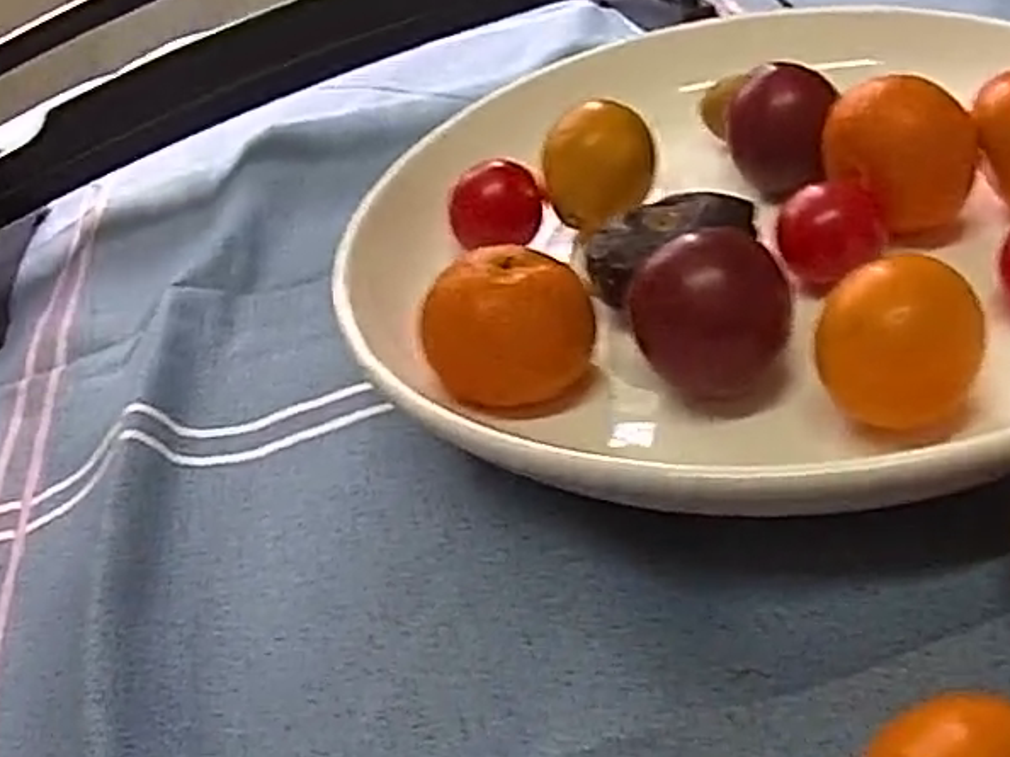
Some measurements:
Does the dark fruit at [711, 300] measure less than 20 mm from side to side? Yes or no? No
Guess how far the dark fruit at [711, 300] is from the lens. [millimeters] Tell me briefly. Maybe 224 mm.
